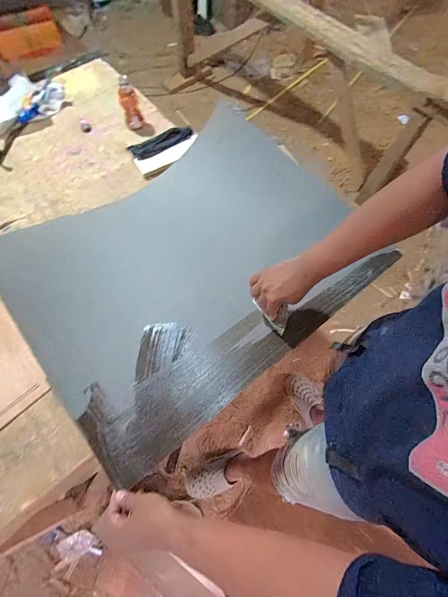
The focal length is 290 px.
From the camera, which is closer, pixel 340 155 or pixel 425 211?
pixel 425 211

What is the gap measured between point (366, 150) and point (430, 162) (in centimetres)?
208.3

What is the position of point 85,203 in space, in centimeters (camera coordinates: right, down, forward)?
(-40.7, -28.0, 85.3)

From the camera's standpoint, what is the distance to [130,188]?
0.874 meters

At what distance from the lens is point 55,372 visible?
1.894 ft

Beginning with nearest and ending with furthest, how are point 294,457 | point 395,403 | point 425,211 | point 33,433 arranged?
point 425,211 < point 395,403 < point 33,433 < point 294,457

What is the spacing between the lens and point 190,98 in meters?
2.404

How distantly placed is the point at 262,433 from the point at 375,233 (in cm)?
109.6

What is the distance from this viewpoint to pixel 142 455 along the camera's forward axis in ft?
1.808

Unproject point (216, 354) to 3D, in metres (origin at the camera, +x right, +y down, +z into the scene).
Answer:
(-0.015, 0.122, 0.633)

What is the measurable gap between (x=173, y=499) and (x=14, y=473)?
787 mm

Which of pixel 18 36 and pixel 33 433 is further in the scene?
pixel 18 36

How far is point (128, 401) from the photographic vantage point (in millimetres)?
582

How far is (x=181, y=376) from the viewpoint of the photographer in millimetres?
610

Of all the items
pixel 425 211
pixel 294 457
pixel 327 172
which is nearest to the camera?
pixel 425 211

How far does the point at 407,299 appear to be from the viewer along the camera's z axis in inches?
61.18

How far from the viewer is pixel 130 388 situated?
1.949 ft

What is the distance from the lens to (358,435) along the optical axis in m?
0.511

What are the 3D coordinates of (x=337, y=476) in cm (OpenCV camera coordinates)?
(20.2, 31.8, 51.8)

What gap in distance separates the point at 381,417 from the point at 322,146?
6.804 ft

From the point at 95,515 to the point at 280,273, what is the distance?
1271 millimetres

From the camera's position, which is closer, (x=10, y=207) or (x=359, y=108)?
(x=10, y=207)

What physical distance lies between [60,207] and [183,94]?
2.076 meters
